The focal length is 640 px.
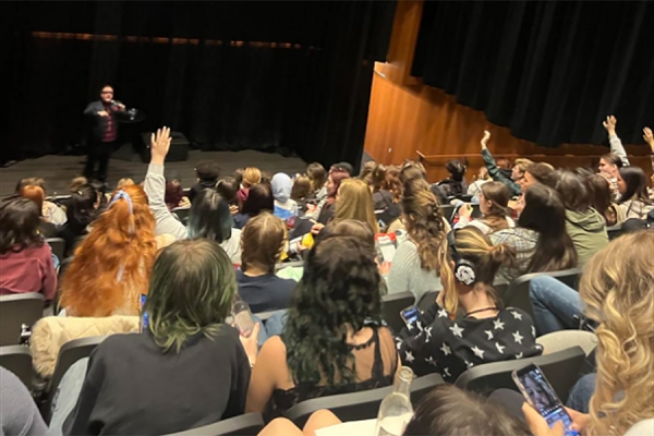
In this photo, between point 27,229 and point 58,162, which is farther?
point 58,162

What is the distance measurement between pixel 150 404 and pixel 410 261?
1.59 m

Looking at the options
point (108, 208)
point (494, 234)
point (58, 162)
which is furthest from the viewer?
point (58, 162)

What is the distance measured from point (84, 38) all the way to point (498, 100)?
216 inches

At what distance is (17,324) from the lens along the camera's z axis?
2.65m

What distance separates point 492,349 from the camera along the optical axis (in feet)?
7.02

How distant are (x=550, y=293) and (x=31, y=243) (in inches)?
93.6

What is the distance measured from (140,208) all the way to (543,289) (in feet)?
6.09

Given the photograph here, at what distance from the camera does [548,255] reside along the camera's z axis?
3.26 metres

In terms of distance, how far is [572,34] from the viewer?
25.1 ft

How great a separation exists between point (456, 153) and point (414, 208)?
674 cm

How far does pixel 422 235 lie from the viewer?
3.06m

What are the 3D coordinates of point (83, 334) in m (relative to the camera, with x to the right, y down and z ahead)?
(-0.88, 0.42, 2.30)

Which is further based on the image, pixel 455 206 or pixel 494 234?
pixel 455 206

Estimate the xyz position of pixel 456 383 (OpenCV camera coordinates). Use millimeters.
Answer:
(410, 524, 2031)

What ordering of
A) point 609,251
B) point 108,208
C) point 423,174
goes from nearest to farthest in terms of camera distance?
1. point 609,251
2. point 108,208
3. point 423,174

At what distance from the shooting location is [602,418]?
1.54 meters

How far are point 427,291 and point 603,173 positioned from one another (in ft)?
9.26

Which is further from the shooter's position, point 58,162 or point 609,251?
point 58,162

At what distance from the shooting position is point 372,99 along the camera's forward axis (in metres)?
11.9

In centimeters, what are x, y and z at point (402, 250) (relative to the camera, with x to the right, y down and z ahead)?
(36, 15, 307)

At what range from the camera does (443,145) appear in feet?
32.5

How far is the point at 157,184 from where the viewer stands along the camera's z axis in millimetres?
3852
